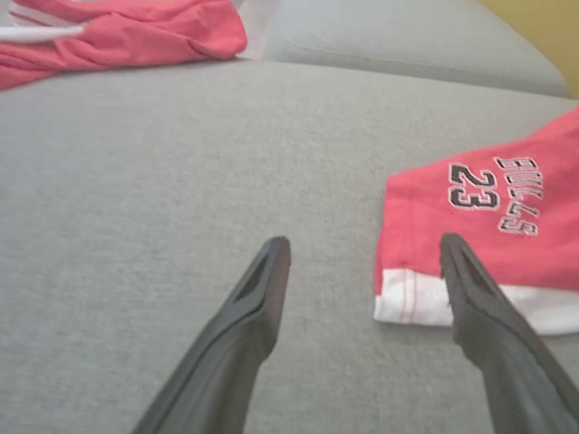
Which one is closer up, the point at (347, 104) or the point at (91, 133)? The point at (91, 133).
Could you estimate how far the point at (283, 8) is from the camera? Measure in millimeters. About 767 mm.
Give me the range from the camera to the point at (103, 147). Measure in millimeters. About 281 mm.
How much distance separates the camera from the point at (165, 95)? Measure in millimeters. About 344 mm.
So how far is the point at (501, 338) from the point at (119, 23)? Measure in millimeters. About 427 mm.
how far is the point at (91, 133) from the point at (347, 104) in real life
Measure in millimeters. About 201 mm.
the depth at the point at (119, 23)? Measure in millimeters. About 384 mm.
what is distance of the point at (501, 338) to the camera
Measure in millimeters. About 66 mm.
